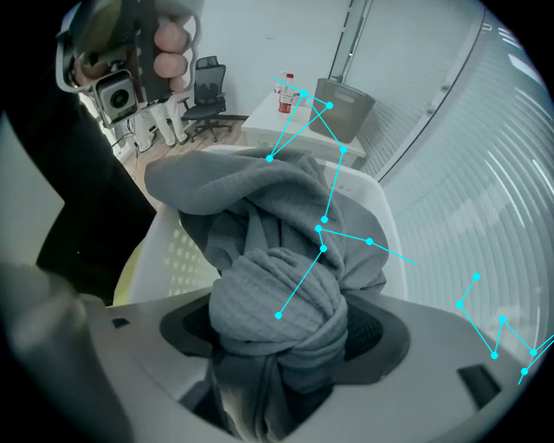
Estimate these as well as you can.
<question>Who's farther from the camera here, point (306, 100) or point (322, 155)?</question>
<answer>Farther: point (306, 100)</answer>
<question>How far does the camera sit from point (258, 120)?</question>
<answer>That's 53.6 cm.</answer>
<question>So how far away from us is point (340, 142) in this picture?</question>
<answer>Its depth is about 53.0 cm.</answer>
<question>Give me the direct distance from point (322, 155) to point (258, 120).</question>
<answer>Just about 35.5 cm.</answer>
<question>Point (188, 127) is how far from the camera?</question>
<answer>Approximately 170.6 cm.</answer>
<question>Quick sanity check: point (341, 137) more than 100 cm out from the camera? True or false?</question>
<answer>false</answer>
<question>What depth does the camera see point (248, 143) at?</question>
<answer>About 58.0 cm from the camera.</answer>
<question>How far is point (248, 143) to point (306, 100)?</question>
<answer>It comes to 61.8 cm.</answer>
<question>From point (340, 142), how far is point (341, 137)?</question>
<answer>Close to 2.7 cm.</answer>
